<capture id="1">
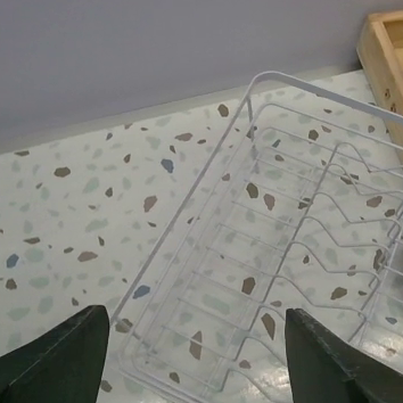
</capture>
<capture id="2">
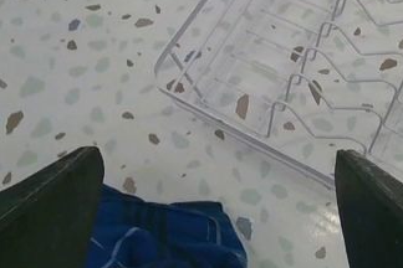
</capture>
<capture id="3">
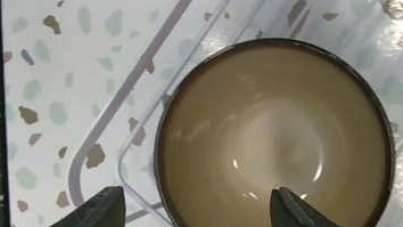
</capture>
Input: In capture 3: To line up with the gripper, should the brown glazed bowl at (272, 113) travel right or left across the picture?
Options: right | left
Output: left
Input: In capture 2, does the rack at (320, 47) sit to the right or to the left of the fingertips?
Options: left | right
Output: right
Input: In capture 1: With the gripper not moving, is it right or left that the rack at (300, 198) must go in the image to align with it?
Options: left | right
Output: left
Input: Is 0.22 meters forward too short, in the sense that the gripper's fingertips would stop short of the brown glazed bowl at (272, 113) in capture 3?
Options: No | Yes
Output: No
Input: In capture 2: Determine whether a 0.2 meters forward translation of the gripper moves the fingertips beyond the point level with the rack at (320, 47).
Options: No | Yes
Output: No
